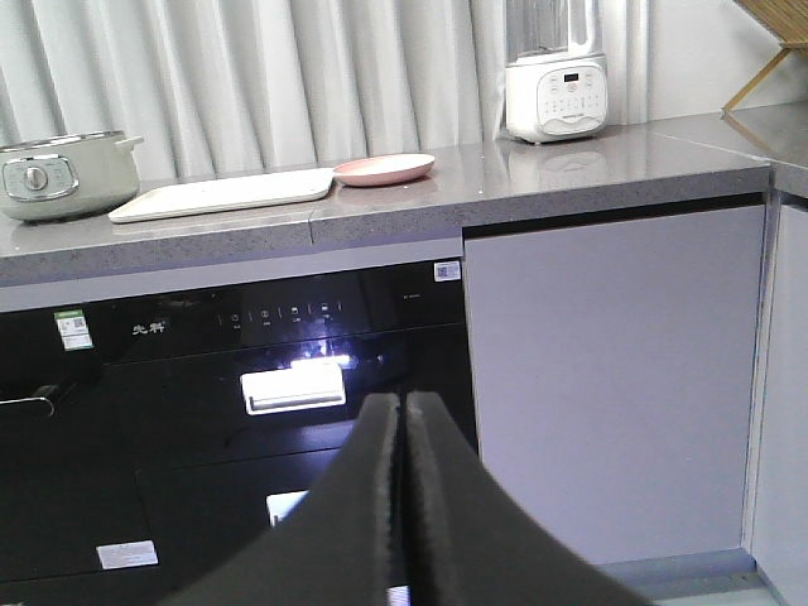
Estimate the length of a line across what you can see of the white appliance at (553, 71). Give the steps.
True span ≈ 21.3 cm
Edge pixels: (505, 71), (605, 71)
Span in the image = 605 - 505 = 100 px
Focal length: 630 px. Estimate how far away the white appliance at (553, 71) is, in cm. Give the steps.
Depth = focal length · true span / span in the image = 630 · 21.3 / 100 = 134.2 cm
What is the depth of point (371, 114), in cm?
152.9
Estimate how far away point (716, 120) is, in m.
1.430
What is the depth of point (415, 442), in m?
0.097
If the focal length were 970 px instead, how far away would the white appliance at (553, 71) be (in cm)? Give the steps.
Depth = focal length · true span / span in the image = 970 · 21.3 / 100 = 206.6 cm
